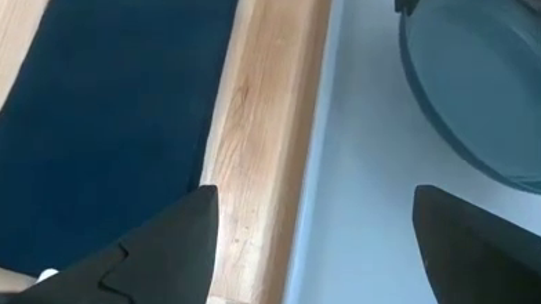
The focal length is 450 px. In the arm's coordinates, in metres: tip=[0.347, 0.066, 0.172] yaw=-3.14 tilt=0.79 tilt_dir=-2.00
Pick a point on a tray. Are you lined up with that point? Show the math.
Tray: at (313, 274)
Where the gripper would land, going straight down: (173, 248)
Error right in the image ≈ 0.095 m
Error up in the image ≈ -0.013 m
Image right, in the arm's axes = (cos(yaw), sin(yaw)) = (cos(-3.14), sin(-3.14)) = (-1.000, -0.002)
Image up, in the arm's axes = (-sin(yaw), cos(yaw)) = (0.002, -1.000)
Move = error right × image right + error up × image up = 0.095 × (-1.000, -0.002) + (-0.013) × (0.002, -1.000) = (-0.095, 0.013) m
New position = tip + move = (0.347, 0.066) + (-0.095, 0.013) = (0.252, 0.079) m
Length of the move = √((-0.095)² + 0.013²) = 0.096 m
Lined up (within 0.02 m)? 0.096 ≥ 0.02, so no
